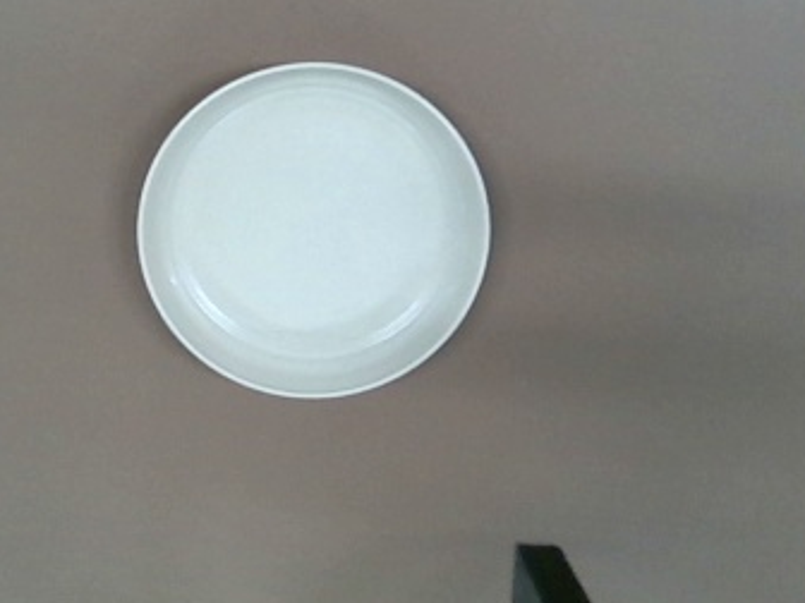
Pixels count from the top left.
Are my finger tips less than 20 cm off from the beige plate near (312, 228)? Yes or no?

No

